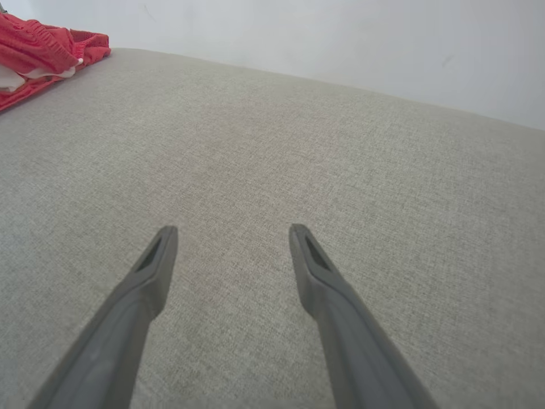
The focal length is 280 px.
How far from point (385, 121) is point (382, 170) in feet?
0.25

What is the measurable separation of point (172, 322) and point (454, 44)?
49.0cm

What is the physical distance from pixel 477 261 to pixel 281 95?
9.09 inches

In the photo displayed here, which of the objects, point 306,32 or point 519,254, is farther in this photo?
point 306,32

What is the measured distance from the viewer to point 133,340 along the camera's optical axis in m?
0.07

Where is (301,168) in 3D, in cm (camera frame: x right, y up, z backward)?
(2.1, 2.7, -21.0)

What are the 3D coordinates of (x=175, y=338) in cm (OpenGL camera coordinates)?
(-4.8, -6.6, -12.7)

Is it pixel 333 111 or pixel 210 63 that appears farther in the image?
pixel 210 63

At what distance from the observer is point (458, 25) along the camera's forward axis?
393mm

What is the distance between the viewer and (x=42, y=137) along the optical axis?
0.822ft

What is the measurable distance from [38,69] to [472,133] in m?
0.49

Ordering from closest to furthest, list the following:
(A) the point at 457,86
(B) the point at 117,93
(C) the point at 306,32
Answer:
(B) the point at 117,93 < (A) the point at 457,86 < (C) the point at 306,32

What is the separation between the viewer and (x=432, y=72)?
43.7cm

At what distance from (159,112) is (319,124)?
0.16 m

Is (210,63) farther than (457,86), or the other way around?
(457,86)

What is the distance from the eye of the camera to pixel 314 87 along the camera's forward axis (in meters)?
0.32

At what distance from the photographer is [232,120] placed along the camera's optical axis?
0.26 metres

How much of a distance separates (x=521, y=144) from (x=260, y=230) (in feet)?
0.79

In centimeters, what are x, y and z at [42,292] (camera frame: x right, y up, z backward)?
(-13.5, -5.1, -14.4)

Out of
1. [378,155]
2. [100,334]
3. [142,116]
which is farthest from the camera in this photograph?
[142,116]

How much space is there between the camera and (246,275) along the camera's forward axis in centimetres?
14.8

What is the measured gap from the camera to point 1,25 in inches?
10.97

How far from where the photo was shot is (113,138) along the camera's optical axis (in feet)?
0.79
